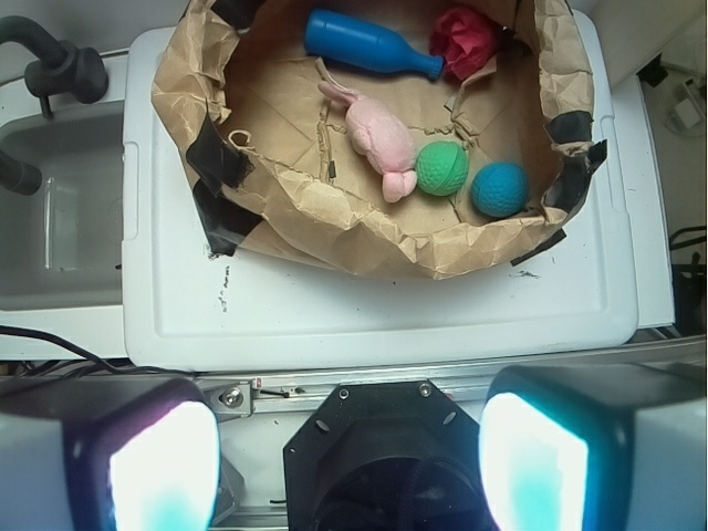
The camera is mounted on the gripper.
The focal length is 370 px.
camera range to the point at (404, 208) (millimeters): 303
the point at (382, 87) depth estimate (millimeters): 316
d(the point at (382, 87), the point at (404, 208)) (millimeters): 111
